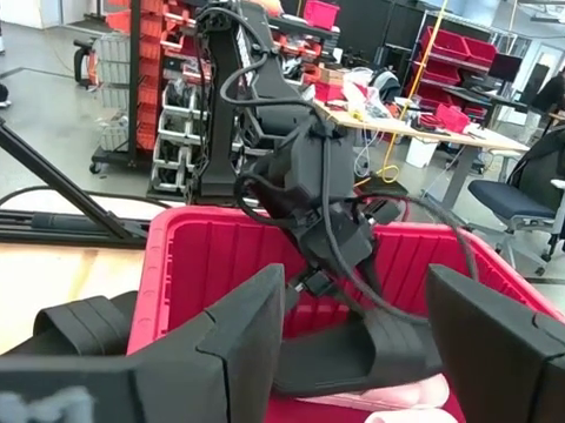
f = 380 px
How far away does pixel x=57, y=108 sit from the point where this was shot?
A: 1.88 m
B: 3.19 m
B: 3.19 m
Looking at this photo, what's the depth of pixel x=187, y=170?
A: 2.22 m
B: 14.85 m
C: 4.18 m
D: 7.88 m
A: 2.22 m
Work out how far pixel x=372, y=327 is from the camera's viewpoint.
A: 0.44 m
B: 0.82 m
A: 0.44 m
